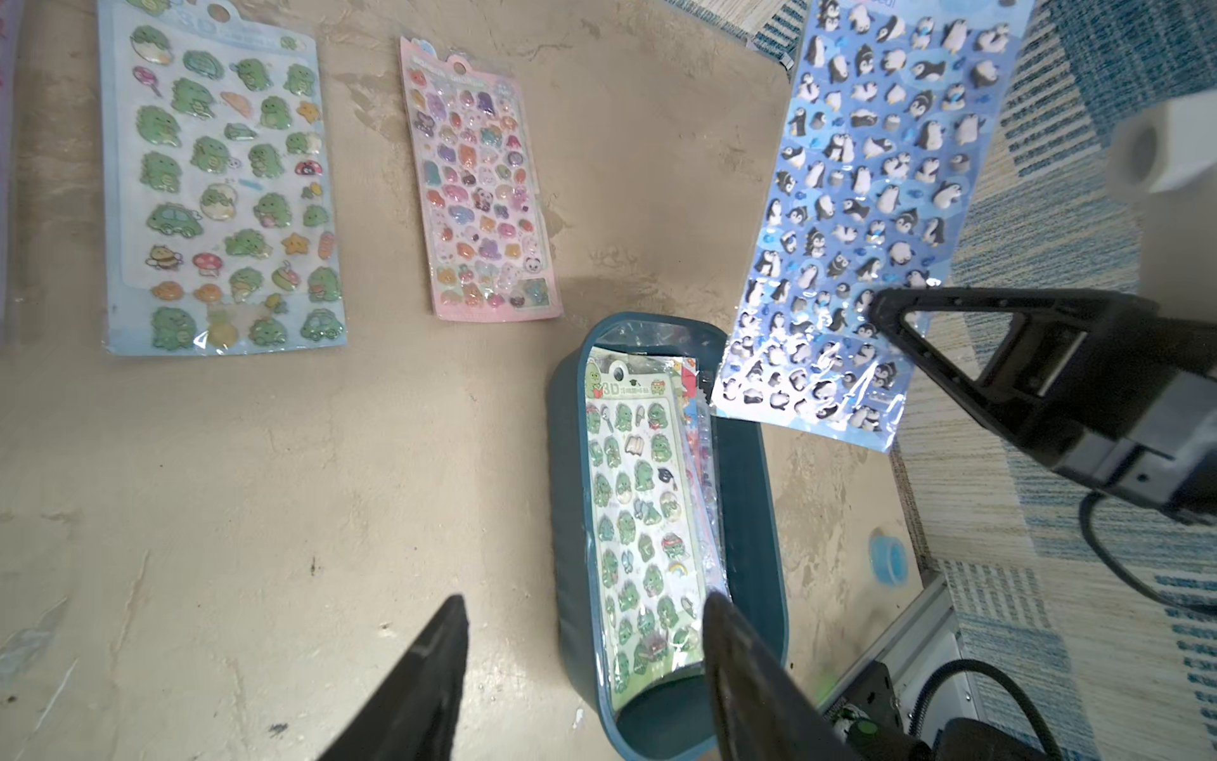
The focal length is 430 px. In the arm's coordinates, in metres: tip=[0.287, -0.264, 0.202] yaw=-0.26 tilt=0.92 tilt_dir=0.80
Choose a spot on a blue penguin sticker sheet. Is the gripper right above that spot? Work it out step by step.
Blue penguin sticker sheet: at (906, 67)
Spot straight below the gripper: (415, 548)
Offset right in the picture ≈ 0.153 m
Offset up in the picture ≈ 0.206 m
Picture right, in the arm's axes = (cos(yaw), sin(yaw)) = (cos(-0.26), sin(-0.26)) = (0.966, -0.257)
Picture up, in the arm's axes = (-sin(yaw), cos(yaw)) = (0.257, 0.966)
Move = offset right × picture right + offset up × picture up = 0.153 × (0.966, -0.257) + 0.206 × (0.257, 0.966) = (0.201, 0.160) m
Goal = tip + move = (0.287, -0.264) + (0.201, 0.160) = (0.488, -0.104) m
Distance to move = √(0.201² + 0.160²) = 0.257 m
Lined up (within 0.02 m)? 0.257 ≥ 0.02, so no
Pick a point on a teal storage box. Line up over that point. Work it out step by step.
Teal storage box: at (665, 725)
Spot straight below the gripper: (415, 548)
Offset right in the picture ≈ 0.142 m
Offset up in the picture ≈ -0.096 m
Picture right, in the arm's axes = (cos(yaw), sin(yaw)) = (cos(-0.26), sin(-0.26)) = (0.966, -0.257)
Picture up, in the arm's axes = (-sin(yaw), cos(yaw)) = (0.257, 0.966)
Move = offset right × picture right + offset up × picture up = 0.142 × (0.966, -0.257) + (-0.096) × (0.257, 0.966) = (0.112, -0.129) m
Goal = tip + move = (0.287, -0.264) + (0.112, -0.129) = (0.399, -0.393) m
Distance to move = √(0.112² + (-0.129)²) = 0.171 m
Lined up before moving (within 0.02 m)? 0.171 ≥ 0.02, so no
